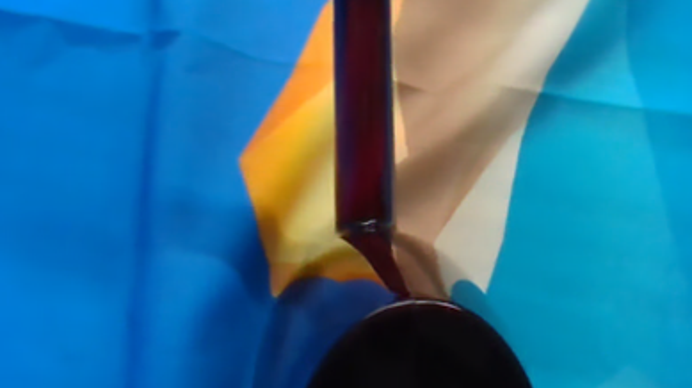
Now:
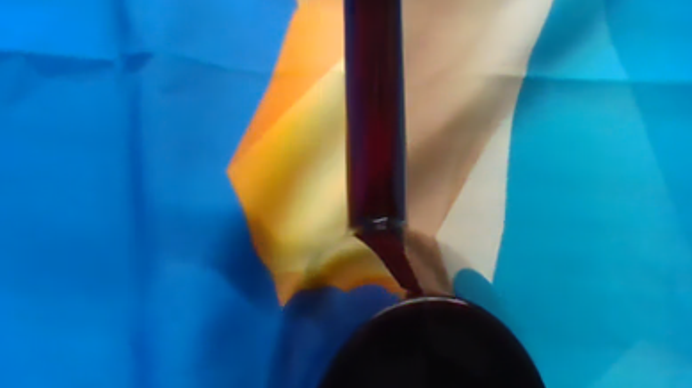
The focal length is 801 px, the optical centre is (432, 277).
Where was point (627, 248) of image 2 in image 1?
[624, 273]
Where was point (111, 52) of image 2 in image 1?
[140, 27]
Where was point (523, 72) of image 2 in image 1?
[539, 87]
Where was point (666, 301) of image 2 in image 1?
[657, 329]
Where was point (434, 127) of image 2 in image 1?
[447, 133]
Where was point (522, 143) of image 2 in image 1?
[531, 159]
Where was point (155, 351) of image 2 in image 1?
[149, 325]
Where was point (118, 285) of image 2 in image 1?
[119, 256]
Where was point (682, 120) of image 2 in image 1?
[690, 153]
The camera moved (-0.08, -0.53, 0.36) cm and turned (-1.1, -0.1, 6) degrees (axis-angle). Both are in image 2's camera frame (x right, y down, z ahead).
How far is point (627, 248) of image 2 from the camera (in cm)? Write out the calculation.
In image 1: (624, 273)
Lens distortion: small
Corrected for the turn = (624, 273) rotated by (1.1, 0.1, -6) degrees = (623, 237)
Parallax in y = 237 - 248 = -11 px
Pixels from centre = 237 - 277 = -40 px
Depth = (focal length * move down - pixels from centre * move ahead) / parallax = (801 * (-0.53) - (-40) * 0.36) / (-11) = (-424.53 - (-14.4)) / (-11) = -410.13 / (-11) = 37.3 cm
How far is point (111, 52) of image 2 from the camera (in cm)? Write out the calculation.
In image 1: (140, 27)
Lens distortion: small
Corrected for the turn = (140, 27) rotated by (1.1, 0.1, -6) degrees = (114, 42)
Parallax in y = 42 - 52 = -10 px
Pixels from centre = 42 - 277 = -235 px
Depth = (focal length * move down - pixels from centre * move ahead) / parallax = (801 * (-0.53) - (-235) * 0.36) / (-10) = (-424.53 - (-84.6)) / (-10) = -339.93 / (-10) = 34.0 cm
